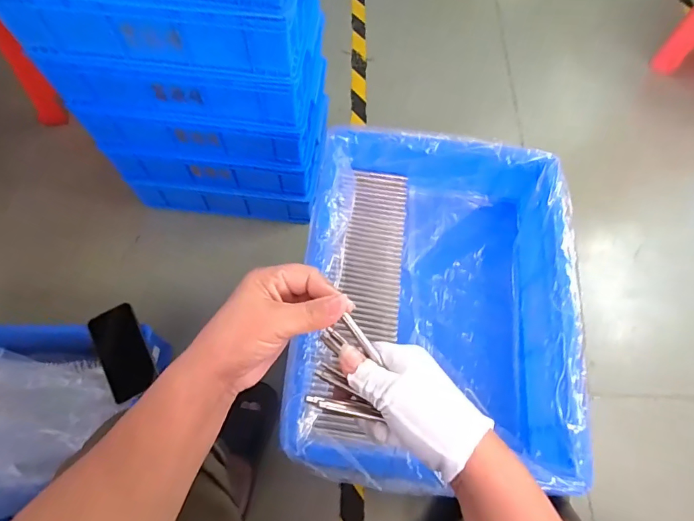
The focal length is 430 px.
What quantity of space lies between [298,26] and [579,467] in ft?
2.082

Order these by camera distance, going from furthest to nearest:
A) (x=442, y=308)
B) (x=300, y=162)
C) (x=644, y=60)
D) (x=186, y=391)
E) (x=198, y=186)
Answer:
(x=644, y=60), (x=198, y=186), (x=300, y=162), (x=442, y=308), (x=186, y=391)

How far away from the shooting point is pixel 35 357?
0.767 metres

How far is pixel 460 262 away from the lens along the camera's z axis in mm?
610

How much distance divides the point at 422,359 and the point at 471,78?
1043mm

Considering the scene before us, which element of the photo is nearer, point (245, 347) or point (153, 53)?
point (245, 347)

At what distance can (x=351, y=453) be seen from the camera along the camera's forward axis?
1.371ft

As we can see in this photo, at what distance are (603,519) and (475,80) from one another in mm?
1039

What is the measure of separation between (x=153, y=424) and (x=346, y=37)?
3.875ft

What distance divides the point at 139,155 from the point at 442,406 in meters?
0.769

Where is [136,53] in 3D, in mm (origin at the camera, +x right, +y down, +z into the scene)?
(-300, -296, 616)

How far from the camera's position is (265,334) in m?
0.312

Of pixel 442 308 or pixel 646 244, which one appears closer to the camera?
pixel 442 308

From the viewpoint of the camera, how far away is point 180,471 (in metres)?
0.315

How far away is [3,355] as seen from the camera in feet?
2.435

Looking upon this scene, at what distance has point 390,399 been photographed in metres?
0.303

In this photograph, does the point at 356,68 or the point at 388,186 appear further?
the point at 356,68

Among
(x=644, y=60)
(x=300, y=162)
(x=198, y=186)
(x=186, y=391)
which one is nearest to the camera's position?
(x=186, y=391)

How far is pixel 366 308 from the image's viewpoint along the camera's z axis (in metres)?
0.553

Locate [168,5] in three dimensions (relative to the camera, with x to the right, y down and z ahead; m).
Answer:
(-0.228, -0.326, 0.550)

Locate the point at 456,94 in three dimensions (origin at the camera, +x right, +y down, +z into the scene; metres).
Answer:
(0.300, -0.451, 1.169)

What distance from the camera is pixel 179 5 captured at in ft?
1.808

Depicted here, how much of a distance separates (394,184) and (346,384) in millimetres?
349
